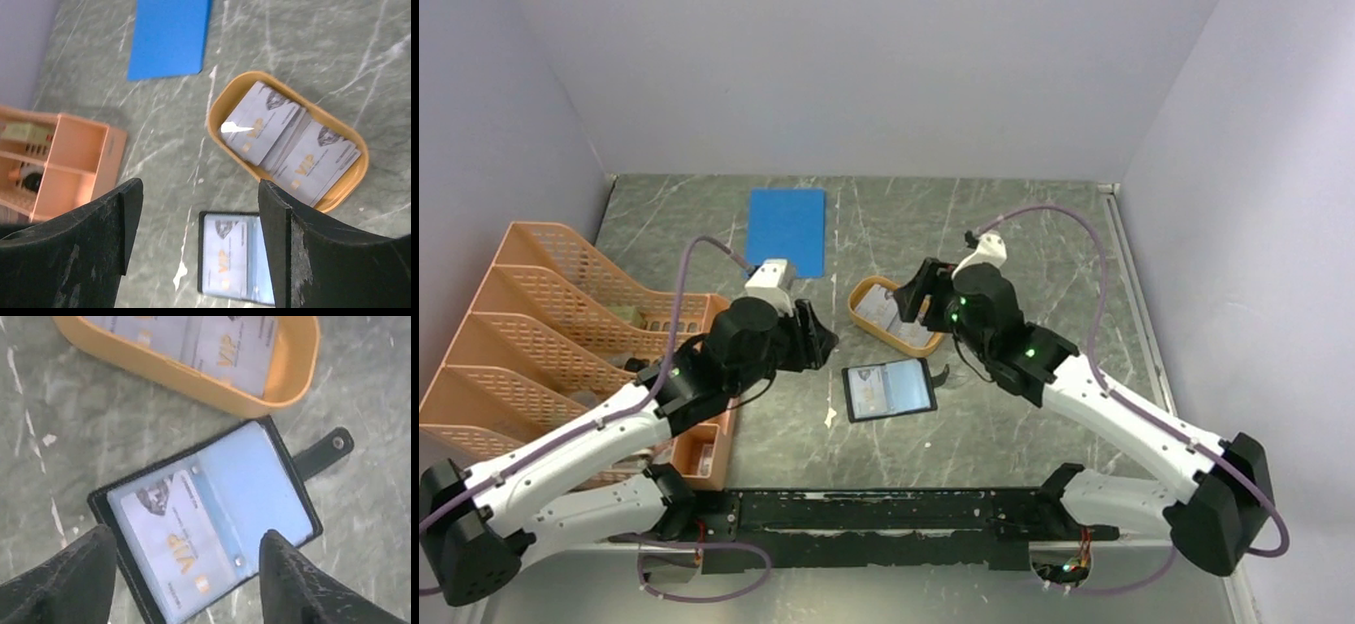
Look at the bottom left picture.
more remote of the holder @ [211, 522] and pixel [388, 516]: pixel [388, 516]
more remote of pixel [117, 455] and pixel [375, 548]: pixel [375, 548]
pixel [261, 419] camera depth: 0.390 m
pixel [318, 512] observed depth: 0.402 m
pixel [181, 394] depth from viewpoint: 0.369 m
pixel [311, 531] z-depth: 0.387 m
